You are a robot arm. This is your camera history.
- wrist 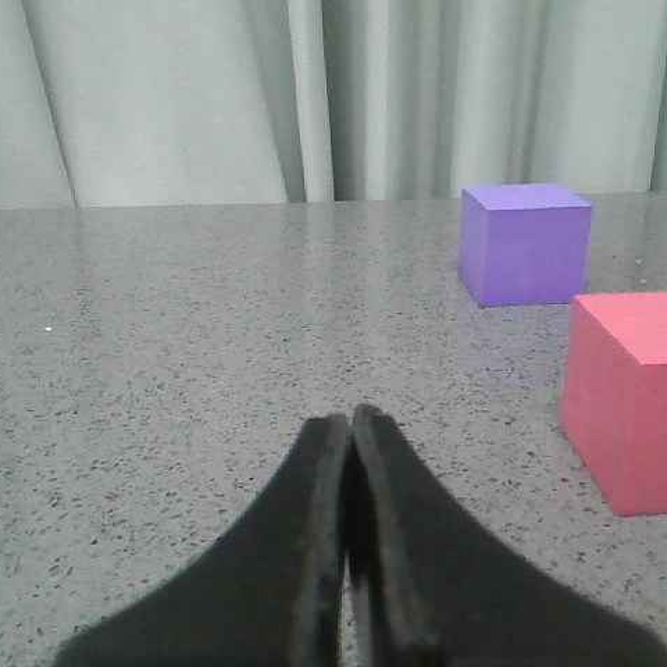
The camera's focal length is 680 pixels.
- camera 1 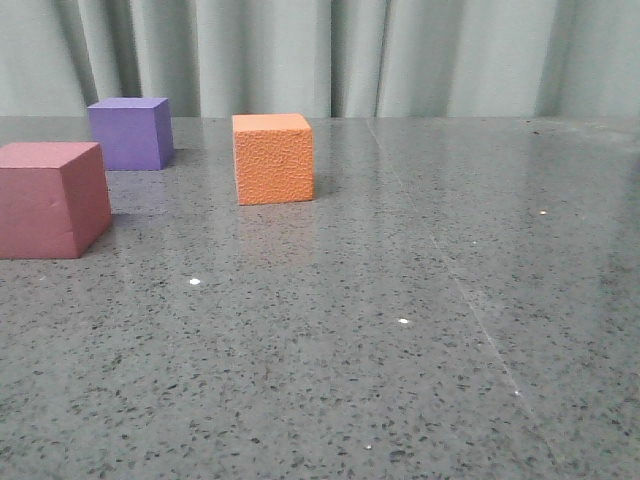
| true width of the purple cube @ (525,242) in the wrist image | 3 inches |
